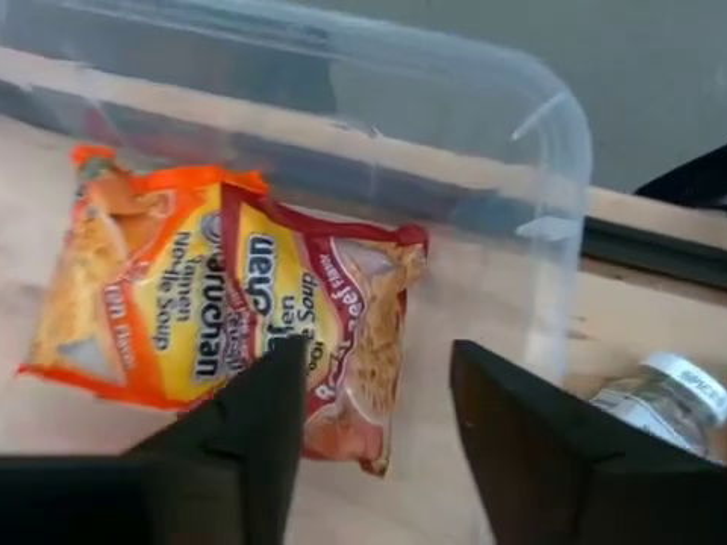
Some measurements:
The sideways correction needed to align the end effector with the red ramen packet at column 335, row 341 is 1 cm to the left.
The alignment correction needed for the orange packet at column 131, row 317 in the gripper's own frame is 11 cm to the left and 5 cm down.
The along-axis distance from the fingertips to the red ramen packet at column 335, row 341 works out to 11 cm.
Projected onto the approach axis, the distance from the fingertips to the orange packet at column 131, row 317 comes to 13 cm.
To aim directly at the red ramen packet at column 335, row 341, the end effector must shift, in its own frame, down.
